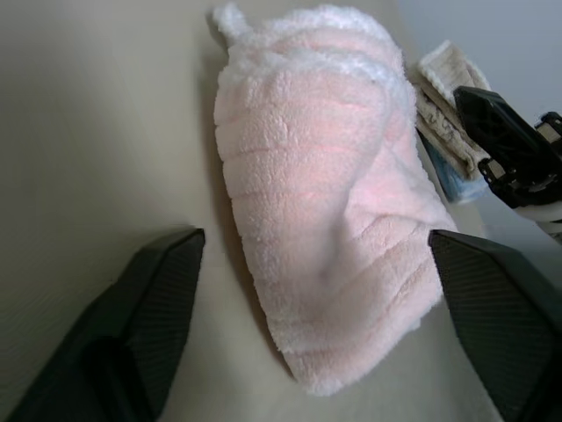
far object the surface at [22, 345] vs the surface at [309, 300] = the surface at [309, 300]
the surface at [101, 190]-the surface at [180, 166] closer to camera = the surface at [101, 190]
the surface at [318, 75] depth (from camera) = 96 mm
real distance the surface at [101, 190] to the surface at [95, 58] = 40 mm
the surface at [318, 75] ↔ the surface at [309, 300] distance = 65 mm
